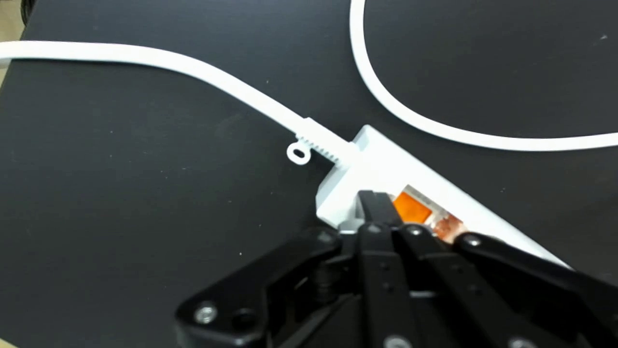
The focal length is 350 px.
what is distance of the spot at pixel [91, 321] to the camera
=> around 258 millimeters
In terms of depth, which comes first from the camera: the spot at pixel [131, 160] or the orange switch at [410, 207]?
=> the orange switch at [410, 207]
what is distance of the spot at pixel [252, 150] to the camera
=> around 207 millimeters
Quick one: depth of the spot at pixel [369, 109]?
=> around 196 millimeters
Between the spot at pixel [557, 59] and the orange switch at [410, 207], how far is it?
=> around 107 millimeters
